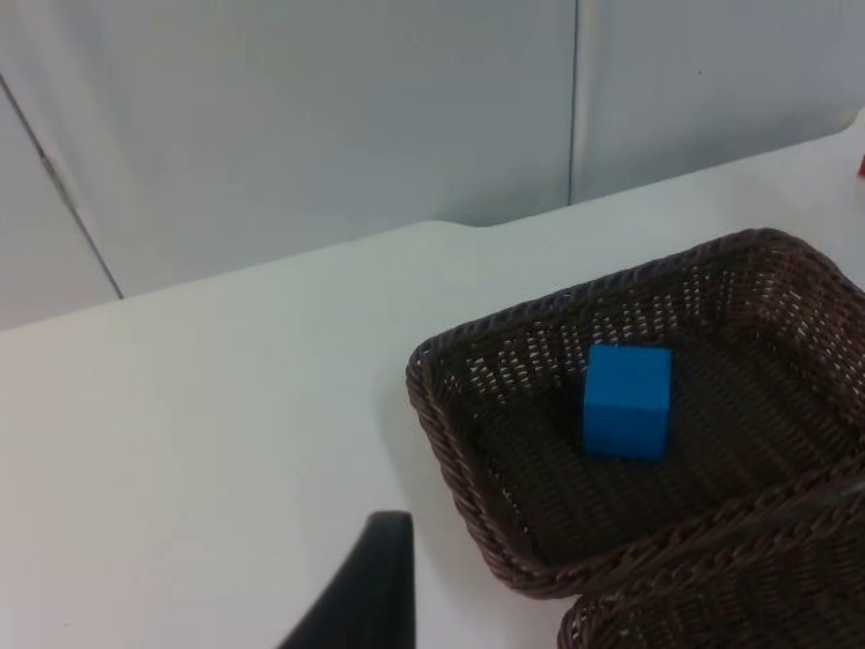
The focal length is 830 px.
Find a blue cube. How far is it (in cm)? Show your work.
Pixel: (626, 399)
Opposite edges: (623, 455), (630, 346)
Apparent span = √((630 - 623)² + (455 - 346)²) = 109 px
Actual span ≈ 6.8 cm
Distance = focal length × actual span / apparent span = 830 × 6.8 / 109 = 51.8 cm
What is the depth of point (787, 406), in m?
0.543
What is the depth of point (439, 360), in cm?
53.2
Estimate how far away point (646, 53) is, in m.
0.665
